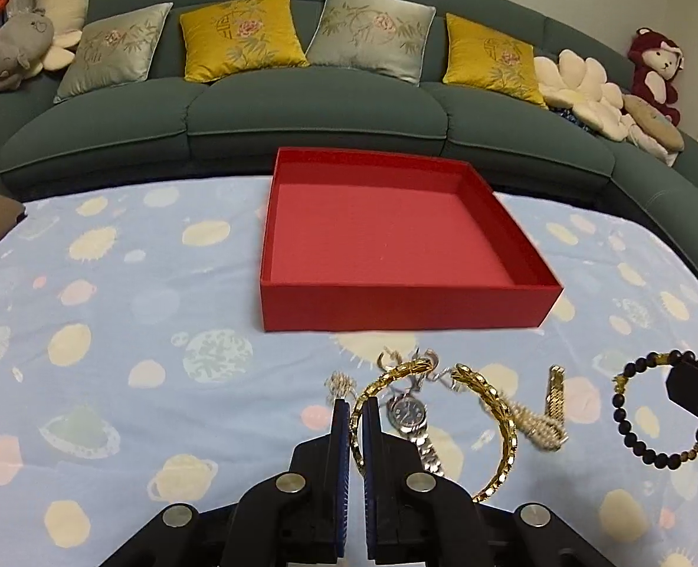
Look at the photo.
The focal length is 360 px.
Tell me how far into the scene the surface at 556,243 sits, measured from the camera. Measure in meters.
Around 0.417 m.
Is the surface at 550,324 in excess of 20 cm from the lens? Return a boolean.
true
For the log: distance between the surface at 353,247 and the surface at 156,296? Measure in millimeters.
Roughly 187 mm in a straight line.
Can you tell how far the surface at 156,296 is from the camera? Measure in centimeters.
The depth is 28.0 cm.
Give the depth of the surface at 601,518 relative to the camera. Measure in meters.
Depth: 0.165 m.
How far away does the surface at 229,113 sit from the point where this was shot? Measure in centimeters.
That's 83.4 cm.
